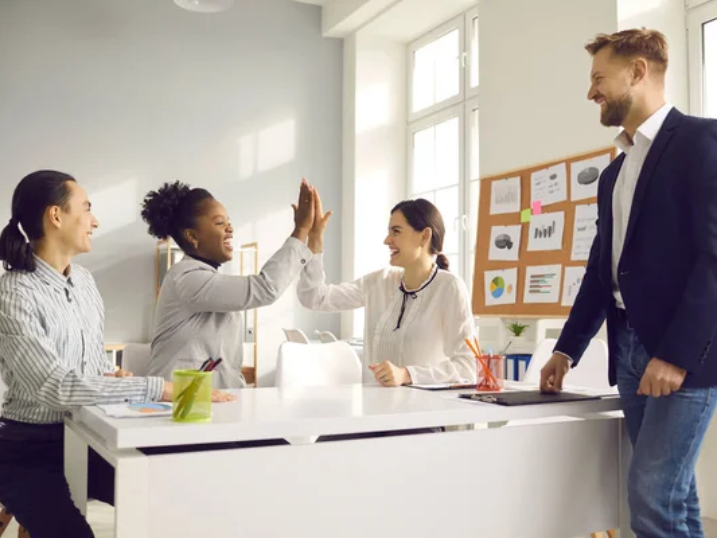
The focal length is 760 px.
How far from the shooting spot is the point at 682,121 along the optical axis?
1570 millimetres

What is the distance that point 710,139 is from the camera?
4.93 ft

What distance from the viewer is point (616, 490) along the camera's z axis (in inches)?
69.8

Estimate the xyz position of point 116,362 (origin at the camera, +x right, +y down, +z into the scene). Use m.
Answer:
(-1.71, 0.66, 5.35)

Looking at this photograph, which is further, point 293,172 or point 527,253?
point 293,172

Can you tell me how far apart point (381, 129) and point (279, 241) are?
1229 mm

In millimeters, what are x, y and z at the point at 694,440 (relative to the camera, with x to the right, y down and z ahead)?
(669, 341, 1509)

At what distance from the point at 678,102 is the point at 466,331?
6.54ft

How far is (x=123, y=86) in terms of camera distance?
5.53m

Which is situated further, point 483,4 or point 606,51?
point 483,4

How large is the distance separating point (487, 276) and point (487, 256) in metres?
0.11

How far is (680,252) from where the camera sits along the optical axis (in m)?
1.52

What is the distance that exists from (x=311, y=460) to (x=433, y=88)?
16.1 feet

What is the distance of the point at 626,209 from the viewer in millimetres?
1662

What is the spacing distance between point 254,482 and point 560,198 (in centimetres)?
289

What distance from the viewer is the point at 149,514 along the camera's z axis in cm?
125

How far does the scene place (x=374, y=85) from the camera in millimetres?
6102

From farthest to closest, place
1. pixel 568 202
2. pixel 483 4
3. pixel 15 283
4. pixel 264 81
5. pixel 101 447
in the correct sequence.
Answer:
pixel 264 81 > pixel 483 4 > pixel 568 202 > pixel 15 283 > pixel 101 447

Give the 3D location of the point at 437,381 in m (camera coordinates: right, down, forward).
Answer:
(0.22, 0.32, 2.13)

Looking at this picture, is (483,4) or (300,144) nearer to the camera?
(483,4)

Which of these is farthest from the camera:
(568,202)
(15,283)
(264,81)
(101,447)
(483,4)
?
(264,81)

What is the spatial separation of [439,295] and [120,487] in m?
1.33

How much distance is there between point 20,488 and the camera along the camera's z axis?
159 centimetres
